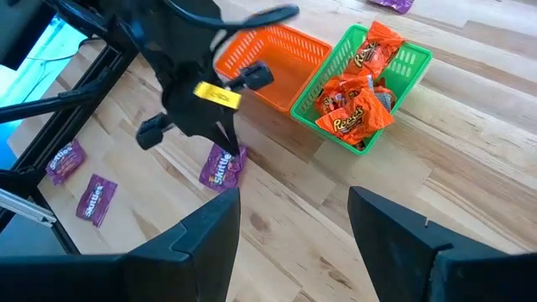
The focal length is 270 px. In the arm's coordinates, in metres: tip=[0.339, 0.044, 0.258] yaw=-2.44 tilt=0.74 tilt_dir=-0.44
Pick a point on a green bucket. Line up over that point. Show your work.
Green bucket: at (419, 58)
Spot straight below the gripper: (359, 224)
Gap right in the image ≈ 0.094 m
Gap up in the image ≈ 0.196 m
Image right, in the arm's axes = (cos(yaw), sin(yaw)) = (cos(-2.44), sin(-2.44)) = (-0.764, -0.645)
Image up, in the arm's axes = (-sin(yaw), cos(yaw)) = (0.645, -0.764)
Move = gap right · image right + gap up · image up = 0.094 · (-0.764, -0.645) + 0.196 · (0.645, -0.764) = (0.055, -0.210) m
New position = tip + move = (0.339, 0.044) + (0.055, -0.210) = (0.394, -0.166) m
Distance to move = √(0.055² + (-0.210)²) = 0.217 m
Already lined up (within 0.02 m)? 0.217 ≥ 0.02, so no
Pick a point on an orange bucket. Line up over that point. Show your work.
Orange bucket: at (277, 58)
Spot straight below the gripper: (359, 224)
Gap right in the image ≈ -0.108 m
Gap up in the image ≈ 0.272 m
Image right, in the arm's axes = (cos(yaw), sin(yaw)) = (cos(-2.44), sin(-2.44)) = (-0.764, -0.645)
Image up, in the arm's axes = (-sin(yaw), cos(yaw)) = (0.645, -0.764)
Move = gap right · image right + gap up · image up = -0.108 · (-0.764, -0.645) + 0.272 · (0.645, -0.764) = (0.258, -0.138) m
New position = tip + move = (0.339, 0.044) + (0.258, -0.138) = (0.597, -0.094) m
Distance to move = √(0.258² + (-0.138)²) = 0.293 m
Already lined up (within 0.02 m)? 0.293 ≥ 0.02, so no
